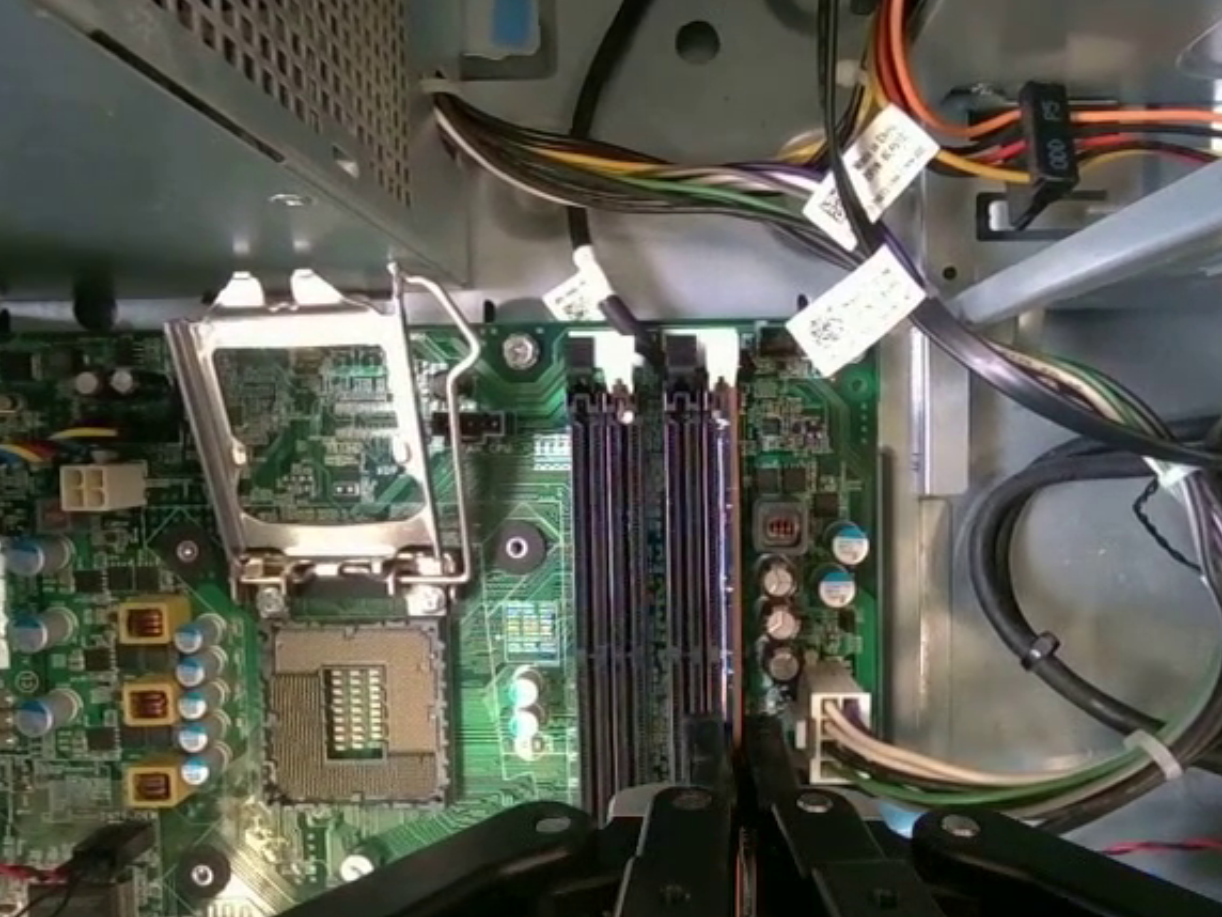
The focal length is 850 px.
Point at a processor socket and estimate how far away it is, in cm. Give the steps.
Pixel: (342, 704)
Edge pixels: (356, 627), (356, 802)
Size in the image = 802 - 627 = 175 px
True size ≈ 4.0 cm
Depth = focal length × true size / size in the image = 850 × 4.0 / 175 = 19.4 cm
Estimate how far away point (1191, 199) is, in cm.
9.4
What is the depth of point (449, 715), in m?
0.189
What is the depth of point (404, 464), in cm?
17.4
